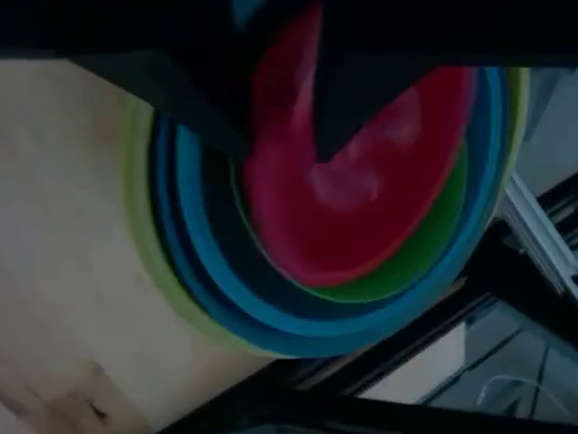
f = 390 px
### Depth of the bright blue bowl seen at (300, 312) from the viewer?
161 millimeters

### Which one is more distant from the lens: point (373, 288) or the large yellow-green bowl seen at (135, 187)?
point (373, 288)

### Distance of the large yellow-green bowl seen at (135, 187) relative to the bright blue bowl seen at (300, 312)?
80 millimeters

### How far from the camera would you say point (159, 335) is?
241 millimeters

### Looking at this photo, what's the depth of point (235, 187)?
127 millimeters

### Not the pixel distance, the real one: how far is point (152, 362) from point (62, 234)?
99 millimeters

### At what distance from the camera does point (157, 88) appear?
67 millimeters

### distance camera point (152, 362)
246 millimeters

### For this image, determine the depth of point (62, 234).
193 millimeters

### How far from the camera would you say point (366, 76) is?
60 millimeters

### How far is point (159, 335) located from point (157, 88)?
204 millimeters

